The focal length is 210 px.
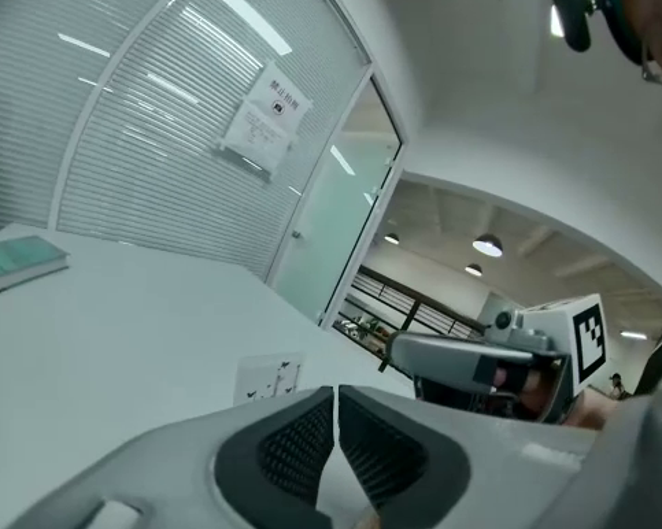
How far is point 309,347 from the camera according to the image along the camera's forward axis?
1.790ft

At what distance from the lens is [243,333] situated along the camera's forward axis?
47.2cm

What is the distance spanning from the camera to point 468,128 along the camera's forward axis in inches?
72.21

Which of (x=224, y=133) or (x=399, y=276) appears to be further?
(x=399, y=276)

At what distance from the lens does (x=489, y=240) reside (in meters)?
2.85

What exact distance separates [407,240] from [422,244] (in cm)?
44.0

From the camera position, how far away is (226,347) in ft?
1.29

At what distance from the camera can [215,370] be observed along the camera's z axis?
0.32 metres

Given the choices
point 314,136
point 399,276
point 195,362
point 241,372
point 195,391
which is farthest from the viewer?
point 399,276

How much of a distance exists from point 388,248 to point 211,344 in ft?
19.58

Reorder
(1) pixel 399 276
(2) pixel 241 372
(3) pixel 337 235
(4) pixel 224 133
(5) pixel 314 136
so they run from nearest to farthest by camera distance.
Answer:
(2) pixel 241 372
(4) pixel 224 133
(5) pixel 314 136
(3) pixel 337 235
(1) pixel 399 276

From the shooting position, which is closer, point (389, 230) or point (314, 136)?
point (314, 136)

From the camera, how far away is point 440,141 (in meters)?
1.96

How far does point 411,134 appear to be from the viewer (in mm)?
1979

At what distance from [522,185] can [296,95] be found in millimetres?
2065

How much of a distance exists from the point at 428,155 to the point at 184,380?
8.416 ft

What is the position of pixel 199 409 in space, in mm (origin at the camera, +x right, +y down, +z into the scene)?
(-193, 203, 228)

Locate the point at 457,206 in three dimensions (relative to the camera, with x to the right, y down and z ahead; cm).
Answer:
(293.0, -142.5, 434.9)

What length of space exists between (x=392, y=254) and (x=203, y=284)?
573.7cm

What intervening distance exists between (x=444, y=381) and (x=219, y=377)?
1.162 feet

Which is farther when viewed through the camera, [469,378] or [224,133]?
[224,133]

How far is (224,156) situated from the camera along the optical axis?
0.83 meters

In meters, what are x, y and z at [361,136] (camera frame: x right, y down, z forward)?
(0.308, -1.378, 2.044)
